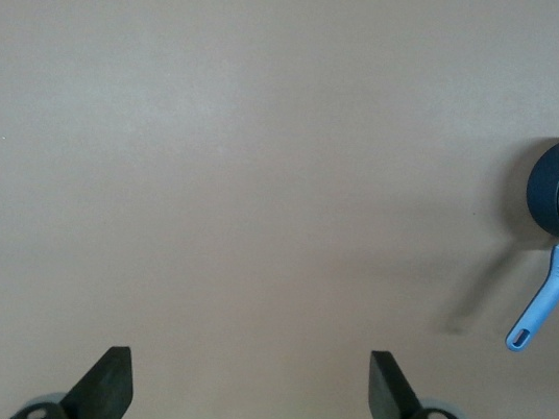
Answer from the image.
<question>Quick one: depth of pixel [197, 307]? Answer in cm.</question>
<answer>Its depth is about 67.9 cm.</answer>
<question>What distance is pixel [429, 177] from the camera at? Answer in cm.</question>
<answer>Estimated at 63.4 cm.</answer>
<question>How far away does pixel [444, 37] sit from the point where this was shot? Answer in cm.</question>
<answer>About 60.3 cm from the camera.</answer>
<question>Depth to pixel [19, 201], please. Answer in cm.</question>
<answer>It's roughly 66.0 cm from the lens.</answer>
